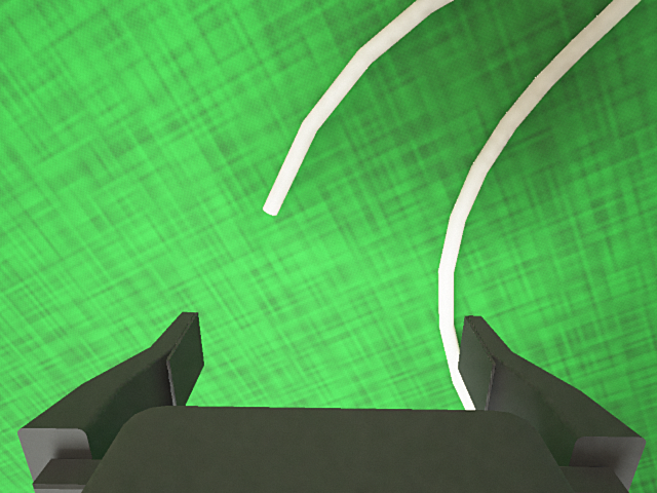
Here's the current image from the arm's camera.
Query: If you measured from the camera, how much farther would pixel x=2, y=248 be than pixel x=460, y=158? Round it.
Result: By about 2 cm.
Query: If you measured from the camera, how much farther would pixel x=329, y=305 be than pixel x=532, y=178? Round it.
Result: By about 2 cm.
Query: how far away is pixel x=329, y=306 from the camera in this shot
Round it.
Result: The depth is 17 cm.
Query: How far off is pixel x=460, y=158 from pixel x=329, y=305? Round it.
Result: The distance is about 8 cm.
Query: What's the range from the camera to pixel x=634, y=350? Round it.
Result: Approximately 17 cm.
Query: Let me check the distance from pixel x=566, y=166 to pixel x=532, y=178. Round it.
Result: That's roughly 1 cm.
Query: What depth does the camera see pixel x=566, y=166 at? Round it.
Result: Roughly 14 cm from the viewpoint.
Query: Distance, pixel x=634, y=350 to pixel x=2, y=248? Round it.
Result: roughly 26 cm
